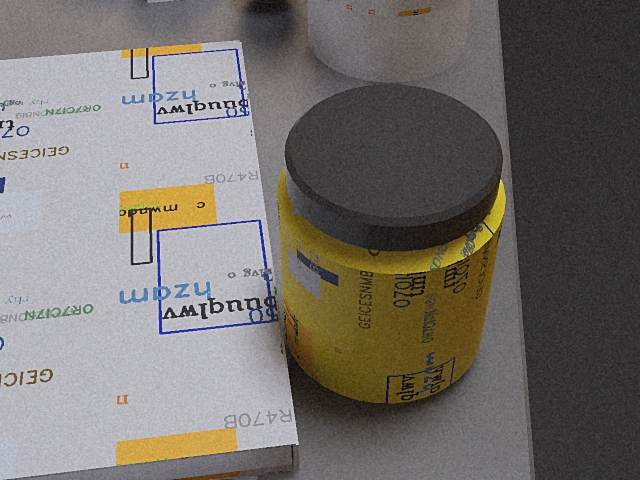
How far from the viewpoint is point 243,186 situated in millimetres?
422

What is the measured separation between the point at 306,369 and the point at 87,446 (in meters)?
0.085

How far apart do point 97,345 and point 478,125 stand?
162 mm

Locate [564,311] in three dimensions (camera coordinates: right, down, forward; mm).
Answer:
(336, 98, 1314)

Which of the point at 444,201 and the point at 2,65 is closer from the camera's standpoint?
the point at 444,201

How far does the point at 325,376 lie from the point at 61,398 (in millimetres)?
96

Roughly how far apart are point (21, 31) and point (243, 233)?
0.744 ft

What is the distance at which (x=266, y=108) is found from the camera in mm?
489

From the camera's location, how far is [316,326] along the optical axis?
338 millimetres

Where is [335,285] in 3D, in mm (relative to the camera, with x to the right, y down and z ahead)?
(5, 15, 315)

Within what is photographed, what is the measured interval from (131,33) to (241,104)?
0.372 feet

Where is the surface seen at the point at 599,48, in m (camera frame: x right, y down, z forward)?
(0.514, -0.352, 1.756)

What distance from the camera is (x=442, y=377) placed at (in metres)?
0.352

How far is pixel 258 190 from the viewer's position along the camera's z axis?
1.377 feet

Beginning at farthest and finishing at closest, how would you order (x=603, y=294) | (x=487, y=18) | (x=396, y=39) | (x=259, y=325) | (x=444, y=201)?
(x=603, y=294), (x=487, y=18), (x=396, y=39), (x=259, y=325), (x=444, y=201)

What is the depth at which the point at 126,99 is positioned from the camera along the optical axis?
18.37 inches

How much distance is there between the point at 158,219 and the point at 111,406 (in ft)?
0.314

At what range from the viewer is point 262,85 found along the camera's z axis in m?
0.503

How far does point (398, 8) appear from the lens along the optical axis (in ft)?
1.548

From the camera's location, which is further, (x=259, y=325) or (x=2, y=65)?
(x=2, y=65)

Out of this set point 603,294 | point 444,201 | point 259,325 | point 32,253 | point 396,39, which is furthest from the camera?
point 603,294

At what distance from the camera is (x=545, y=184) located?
1.496m

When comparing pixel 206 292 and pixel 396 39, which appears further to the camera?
pixel 396 39
